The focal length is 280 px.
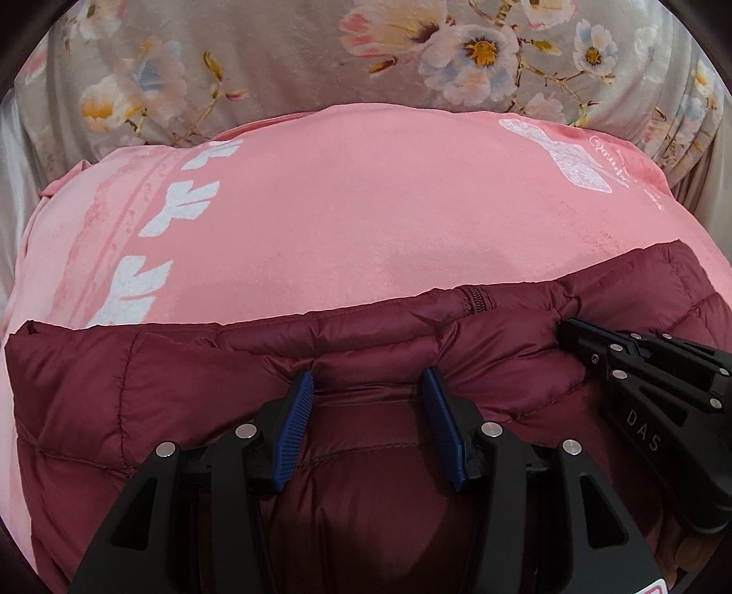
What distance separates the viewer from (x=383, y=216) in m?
0.24

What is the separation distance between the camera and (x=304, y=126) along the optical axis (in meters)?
0.38

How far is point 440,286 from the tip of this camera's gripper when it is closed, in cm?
8.9

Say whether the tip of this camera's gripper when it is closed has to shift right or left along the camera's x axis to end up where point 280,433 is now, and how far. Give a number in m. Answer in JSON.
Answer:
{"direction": "left", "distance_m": 0.026}

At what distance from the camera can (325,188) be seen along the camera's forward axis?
0.907 ft

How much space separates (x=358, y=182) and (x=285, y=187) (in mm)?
81

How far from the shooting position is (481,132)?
1.212 feet

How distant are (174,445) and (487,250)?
0.753 feet

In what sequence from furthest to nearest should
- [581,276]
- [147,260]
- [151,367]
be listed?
[147,260] → [581,276] → [151,367]

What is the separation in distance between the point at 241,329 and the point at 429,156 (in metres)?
0.30

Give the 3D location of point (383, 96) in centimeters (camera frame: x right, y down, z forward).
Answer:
(2.7, -39.2, 42.7)

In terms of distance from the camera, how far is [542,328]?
12.3 centimetres

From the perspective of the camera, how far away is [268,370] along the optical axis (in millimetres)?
115

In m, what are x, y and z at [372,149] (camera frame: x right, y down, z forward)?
(0.004, -0.197, 0.322)

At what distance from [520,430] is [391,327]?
73 millimetres

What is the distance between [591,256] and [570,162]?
274 millimetres

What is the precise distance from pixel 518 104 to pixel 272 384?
2.263ft

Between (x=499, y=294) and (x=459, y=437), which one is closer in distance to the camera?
(x=459, y=437)

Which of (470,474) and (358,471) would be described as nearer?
(470,474)

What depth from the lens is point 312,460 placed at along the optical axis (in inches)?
3.57

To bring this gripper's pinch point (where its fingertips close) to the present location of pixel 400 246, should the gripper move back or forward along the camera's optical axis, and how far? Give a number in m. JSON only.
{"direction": "forward", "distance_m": 0.084}

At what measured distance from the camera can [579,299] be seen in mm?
139

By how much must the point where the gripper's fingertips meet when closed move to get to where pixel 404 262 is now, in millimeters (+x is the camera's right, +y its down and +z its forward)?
(26, -65, 73)

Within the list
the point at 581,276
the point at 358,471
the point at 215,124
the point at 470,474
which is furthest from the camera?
the point at 215,124

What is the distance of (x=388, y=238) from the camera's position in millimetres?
221

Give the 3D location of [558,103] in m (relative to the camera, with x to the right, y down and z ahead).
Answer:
(0.442, -0.470, 0.417)

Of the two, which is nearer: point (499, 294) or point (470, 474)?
point (470, 474)
